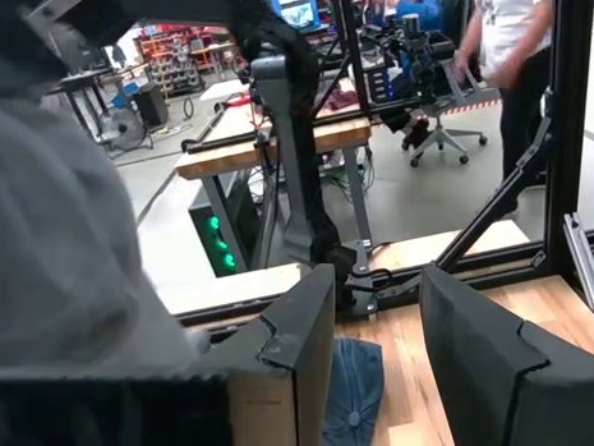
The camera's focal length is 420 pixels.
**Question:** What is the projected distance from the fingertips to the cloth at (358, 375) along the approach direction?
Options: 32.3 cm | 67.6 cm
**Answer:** 32.3 cm

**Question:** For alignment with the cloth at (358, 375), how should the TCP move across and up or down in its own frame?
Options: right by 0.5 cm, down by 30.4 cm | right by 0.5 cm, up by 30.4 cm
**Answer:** right by 0.5 cm, down by 30.4 cm

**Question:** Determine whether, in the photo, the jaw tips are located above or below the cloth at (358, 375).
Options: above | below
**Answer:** above

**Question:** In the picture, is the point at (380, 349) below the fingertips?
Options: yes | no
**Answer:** yes

